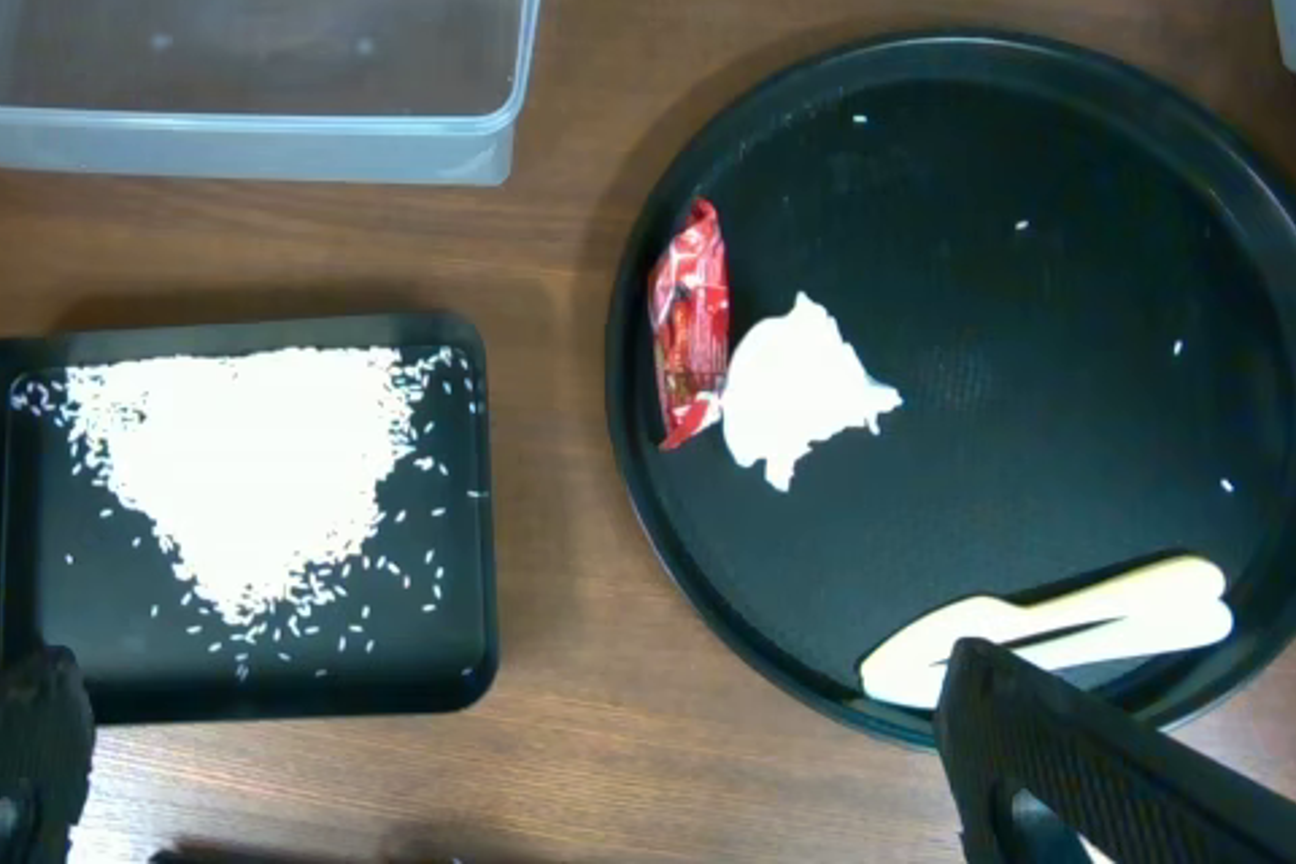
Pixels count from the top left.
> Would it be wrong to call the black tray located at (41,576) the larger one compared with the red snack wrapper?
no
> Does the red snack wrapper need a bigger clear spot on the shelf than the black tray located at (41,576) before the robot sets it down?
no
